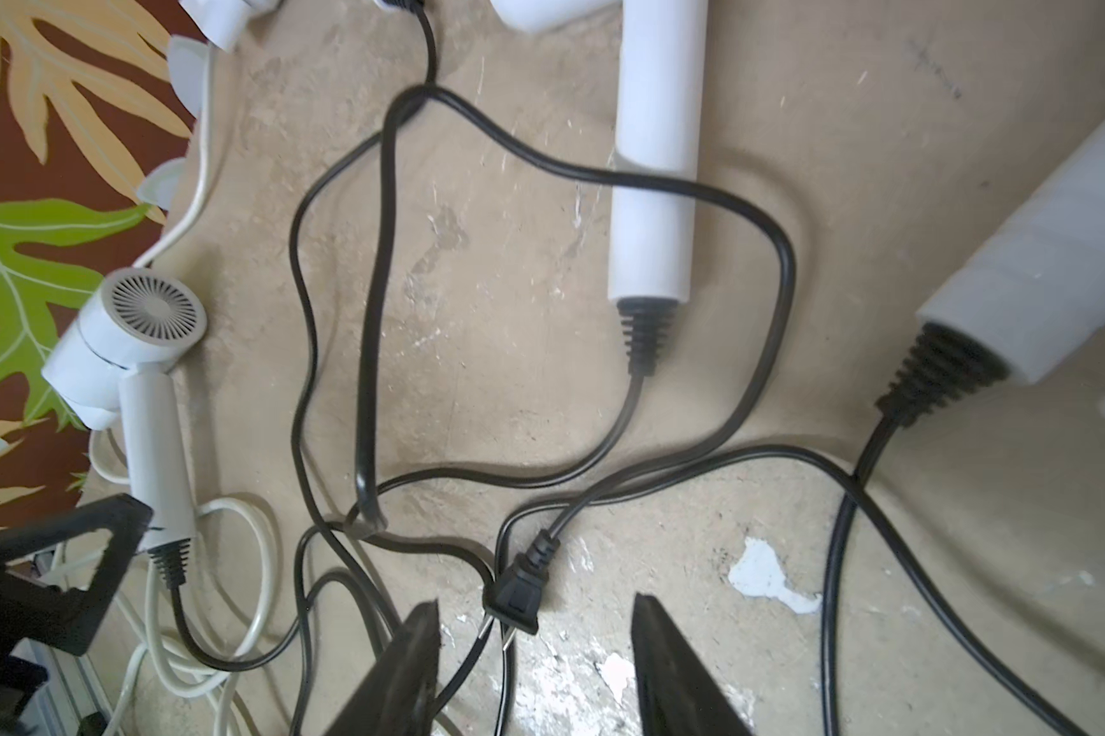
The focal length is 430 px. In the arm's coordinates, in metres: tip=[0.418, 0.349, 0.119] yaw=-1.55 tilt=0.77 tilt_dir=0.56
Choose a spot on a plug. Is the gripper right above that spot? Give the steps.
Plug: at (519, 593)
Going straight down, the gripper lands at: (641, 547)
Gap right in the picture ≈ -0.053 m
Gap up in the picture ≈ -0.021 m
Picture right, in the arm's axes = (cos(yaw), sin(yaw)) = (cos(-1.55), sin(-1.55)) = (0.021, -1.000)
Picture up, in the arm's axes = (-sin(yaw), cos(yaw)) = (1.000, 0.021)
Move = gap right × picture right + gap up × picture up = -0.053 × (0.021, -1.000) + (-0.021) × (1.000, 0.021) = (-0.022, 0.053) m
Target = tip + move = (0.418, 0.349) + (-0.022, 0.053) = (0.396, 0.402) m
Length of the move = √((-0.022)² + 0.053²) = 0.057 m
Lined up (within 0.02 m)? 0.057 ≥ 0.02, so no
